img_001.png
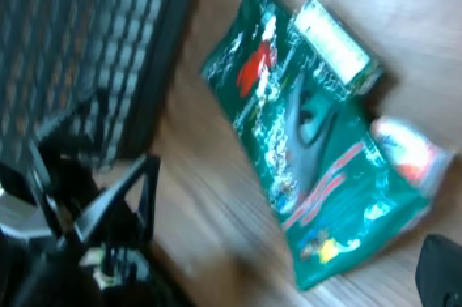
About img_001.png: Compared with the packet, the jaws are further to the left in the image.
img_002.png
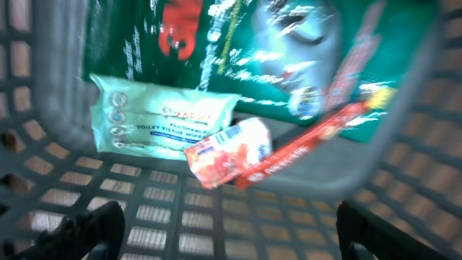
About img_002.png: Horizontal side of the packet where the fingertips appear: right
